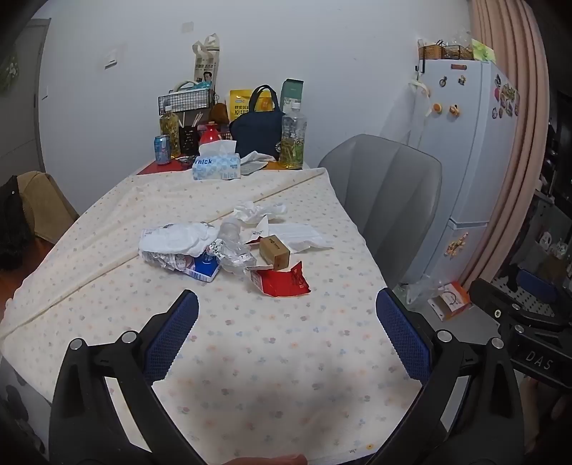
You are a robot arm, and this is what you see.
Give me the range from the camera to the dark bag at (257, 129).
approximately 73.6 cm
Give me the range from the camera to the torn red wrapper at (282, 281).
approximately 30.0 cm
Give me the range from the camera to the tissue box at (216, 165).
approximately 56.8 cm
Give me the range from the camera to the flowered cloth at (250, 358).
approximately 20.0 cm
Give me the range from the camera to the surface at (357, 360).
approximately 20.3 cm
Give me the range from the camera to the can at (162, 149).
approximately 70.1 cm
